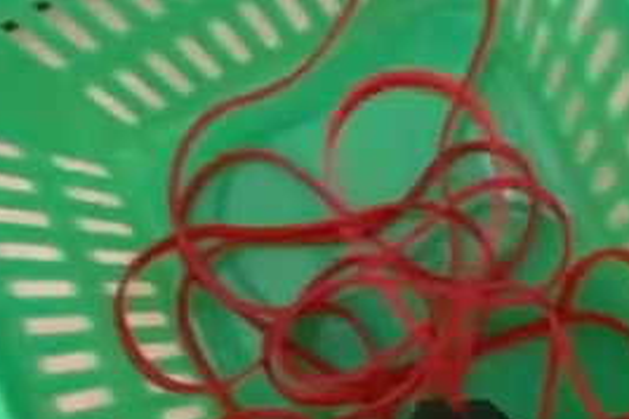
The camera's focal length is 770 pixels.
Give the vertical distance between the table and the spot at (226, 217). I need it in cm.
Relative to the table, the height of the spot at (226, 217) is 0.0 centimeters.

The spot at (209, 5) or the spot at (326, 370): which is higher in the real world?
Of the spot at (209, 5) and the spot at (326, 370), the spot at (209, 5) is higher.

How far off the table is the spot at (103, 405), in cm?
Relative to the table, the height of the spot at (103, 405) is 3.4 centimeters.

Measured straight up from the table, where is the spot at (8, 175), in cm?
The spot at (8, 175) is 3.6 centimeters above the table.

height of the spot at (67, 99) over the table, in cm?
The spot at (67, 99) is 2.4 centimeters above the table.

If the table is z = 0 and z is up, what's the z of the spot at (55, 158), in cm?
Measured up from the table, the spot at (55, 158) is at 2.2 centimeters.

